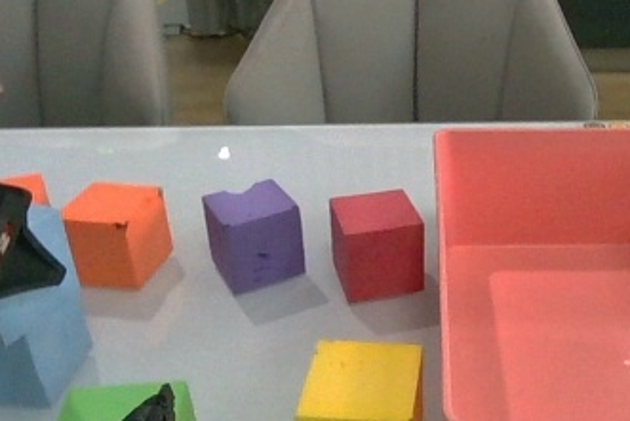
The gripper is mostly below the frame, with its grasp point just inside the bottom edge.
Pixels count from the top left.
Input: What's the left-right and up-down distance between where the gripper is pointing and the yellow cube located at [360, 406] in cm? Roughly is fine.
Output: Shift it 3 cm to the left and 20 cm down.
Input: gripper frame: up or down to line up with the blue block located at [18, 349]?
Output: For pointing at the blue block located at [18, 349], the required vertical shift in the end effector's frame is down.
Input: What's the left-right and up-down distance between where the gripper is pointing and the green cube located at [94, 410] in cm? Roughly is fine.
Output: Shift it 16 cm to the left and 20 cm down.
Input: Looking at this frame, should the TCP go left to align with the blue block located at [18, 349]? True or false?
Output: true
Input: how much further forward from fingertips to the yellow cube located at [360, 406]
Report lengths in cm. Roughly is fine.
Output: About 21 cm.
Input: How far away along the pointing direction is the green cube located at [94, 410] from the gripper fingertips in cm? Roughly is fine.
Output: Approx. 21 cm.
